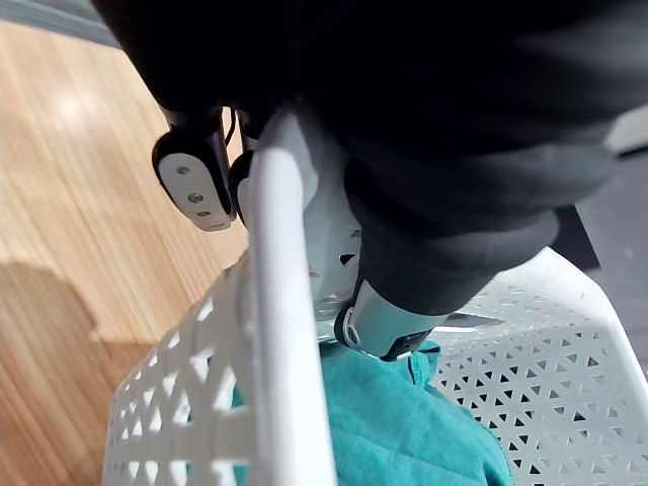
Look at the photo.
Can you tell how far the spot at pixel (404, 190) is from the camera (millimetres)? ~61 millimetres
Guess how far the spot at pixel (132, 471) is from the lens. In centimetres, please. ~11.6 centimetres
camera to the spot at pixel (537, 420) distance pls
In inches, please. ~8.1 inches
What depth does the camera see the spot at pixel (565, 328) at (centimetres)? ~19.7 centimetres
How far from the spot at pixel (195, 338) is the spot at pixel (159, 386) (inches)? ~1.2 inches
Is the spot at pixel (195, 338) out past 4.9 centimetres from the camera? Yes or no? yes
